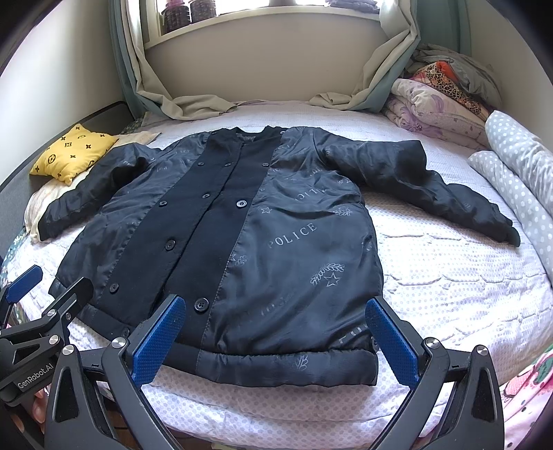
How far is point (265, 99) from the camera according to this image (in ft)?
3.034

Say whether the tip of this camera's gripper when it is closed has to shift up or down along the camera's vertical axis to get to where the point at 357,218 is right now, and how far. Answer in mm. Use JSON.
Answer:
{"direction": "up", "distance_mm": 57}

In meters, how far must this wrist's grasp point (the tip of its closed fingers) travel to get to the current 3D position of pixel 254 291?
0.064

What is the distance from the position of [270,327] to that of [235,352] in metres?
0.035

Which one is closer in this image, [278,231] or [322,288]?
[322,288]

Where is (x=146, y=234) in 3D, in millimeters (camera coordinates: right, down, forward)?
(-182, -4, 267)

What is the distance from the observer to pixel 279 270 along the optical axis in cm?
20.3

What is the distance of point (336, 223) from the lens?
232 millimetres

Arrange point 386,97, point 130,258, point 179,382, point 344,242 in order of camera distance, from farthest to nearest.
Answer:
point 386,97 > point 130,258 > point 344,242 > point 179,382

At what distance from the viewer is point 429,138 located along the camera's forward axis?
539mm

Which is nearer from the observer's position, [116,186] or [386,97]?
[116,186]

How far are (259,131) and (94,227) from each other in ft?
1.743

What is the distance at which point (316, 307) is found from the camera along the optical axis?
162mm

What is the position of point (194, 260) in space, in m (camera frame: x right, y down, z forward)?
(-0.087, 0.026, 0.224)

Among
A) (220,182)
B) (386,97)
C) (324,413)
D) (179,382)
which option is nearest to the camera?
(324,413)

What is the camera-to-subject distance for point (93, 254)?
0.765 feet

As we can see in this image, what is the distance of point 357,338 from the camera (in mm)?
132

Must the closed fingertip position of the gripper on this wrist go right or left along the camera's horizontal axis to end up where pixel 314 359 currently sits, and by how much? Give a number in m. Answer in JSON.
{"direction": "right", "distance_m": 0.027}

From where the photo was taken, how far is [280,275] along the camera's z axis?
198 mm

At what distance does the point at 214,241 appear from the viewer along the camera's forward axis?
247mm

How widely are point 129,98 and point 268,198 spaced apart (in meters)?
1.266

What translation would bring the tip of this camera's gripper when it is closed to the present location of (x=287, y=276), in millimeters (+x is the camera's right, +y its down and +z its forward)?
(11, 0, 66)

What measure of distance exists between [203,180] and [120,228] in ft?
0.586

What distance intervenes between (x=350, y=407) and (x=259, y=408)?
0.073 metres

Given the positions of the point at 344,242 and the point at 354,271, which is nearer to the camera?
the point at 354,271

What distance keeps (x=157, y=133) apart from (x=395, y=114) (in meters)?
0.988

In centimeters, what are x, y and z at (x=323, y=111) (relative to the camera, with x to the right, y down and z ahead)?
(20.5, -51.8, 75.5)
